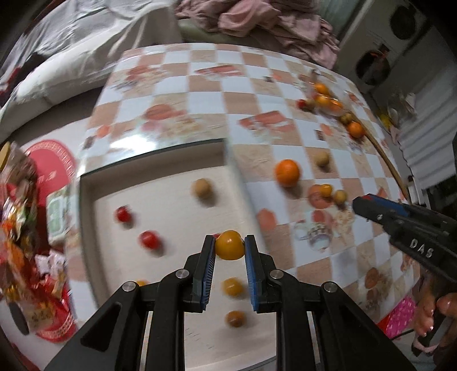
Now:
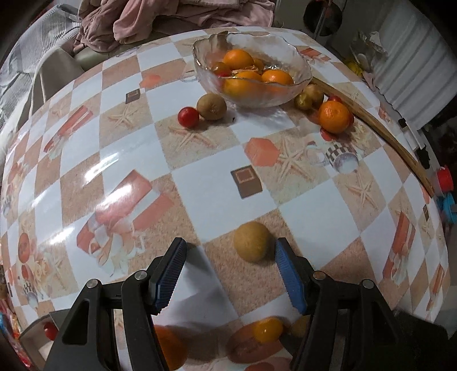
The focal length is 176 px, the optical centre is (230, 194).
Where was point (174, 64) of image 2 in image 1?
[286, 74]
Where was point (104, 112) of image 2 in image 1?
[251, 77]
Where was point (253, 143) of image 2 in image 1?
[322, 125]
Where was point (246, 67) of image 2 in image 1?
[325, 94]
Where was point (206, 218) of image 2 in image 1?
[306, 139]
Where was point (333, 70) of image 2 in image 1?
[362, 112]
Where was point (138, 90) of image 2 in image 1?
[270, 77]
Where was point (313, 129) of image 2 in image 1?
[345, 131]
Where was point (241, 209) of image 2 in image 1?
[317, 143]
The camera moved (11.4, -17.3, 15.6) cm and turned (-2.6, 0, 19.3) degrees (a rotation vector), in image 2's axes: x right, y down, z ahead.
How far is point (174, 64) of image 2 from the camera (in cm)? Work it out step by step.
Same point in image 1: (286, 74)
Lens distortion: too large to triangulate
Depth ≈ 19.3 cm
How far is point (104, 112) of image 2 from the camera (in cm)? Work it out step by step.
Same point in image 1: (251, 77)
Lens distortion: too large to triangulate
Depth ≈ 16.1 cm
